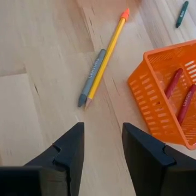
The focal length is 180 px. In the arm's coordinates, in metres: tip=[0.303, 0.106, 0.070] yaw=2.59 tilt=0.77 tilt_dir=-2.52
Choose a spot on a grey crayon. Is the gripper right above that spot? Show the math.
Grey crayon: pixel (92, 78)
Where the gripper would land: (69, 142)
Gap right in the picture ~ 0.025 m
Gap up in the picture ~ 0.078 m
Picture right, in the arm's axes = (cos(yaw), sin(yaw)) = (cos(2.59), sin(2.59)) = (-0.852, 0.524)
Picture up, in the arm's axes = (-sin(yaw), cos(yaw)) = (-0.524, -0.852)
Move = gap right * picture right + gap up * picture up = 0.025 * (-0.852, 0.524) + 0.078 * (-0.524, -0.852) = (-0.062, -0.053) m
Target = tip + move = (0.303, 0.106) + (-0.062, -0.053) = (0.241, 0.053) m
Length of the move = sqrt((-0.062)**2 + (-0.053)**2) = 0.082 m
Lined up (within 0.02 m)? 0.082 >= 0.02, so no
